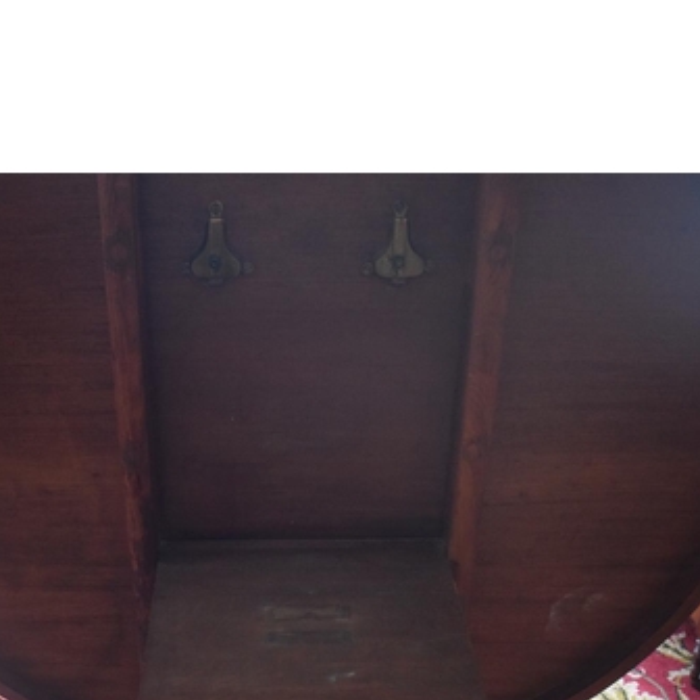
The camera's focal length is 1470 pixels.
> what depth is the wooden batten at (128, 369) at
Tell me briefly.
Roughly 1.64 meters from the viewpoint.
